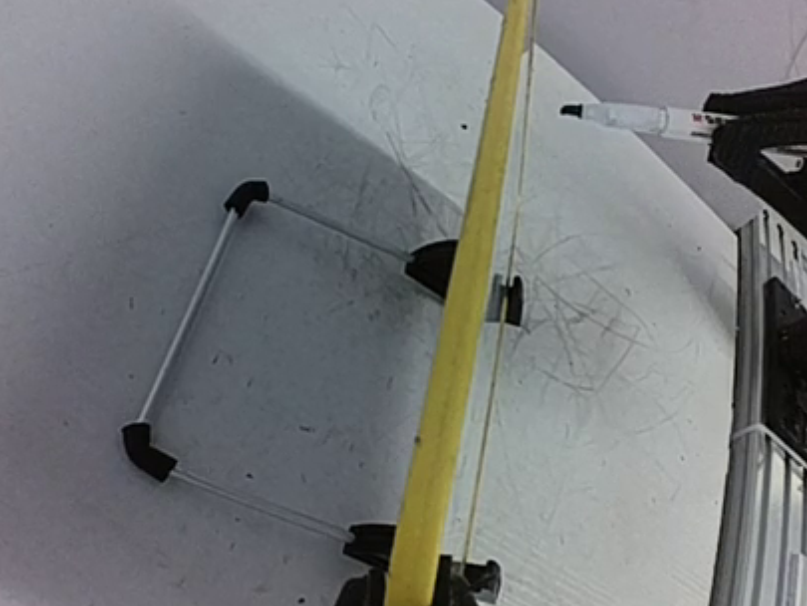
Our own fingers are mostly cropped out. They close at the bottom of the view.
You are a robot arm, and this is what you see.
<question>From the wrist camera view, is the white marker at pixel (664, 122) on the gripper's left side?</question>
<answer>no</answer>
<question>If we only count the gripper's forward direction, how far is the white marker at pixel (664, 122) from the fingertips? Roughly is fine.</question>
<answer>Roughly 15 cm.</answer>
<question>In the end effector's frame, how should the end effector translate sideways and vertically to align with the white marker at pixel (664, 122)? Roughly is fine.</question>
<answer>Right by 8 cm, up by 4 cm.</answer>
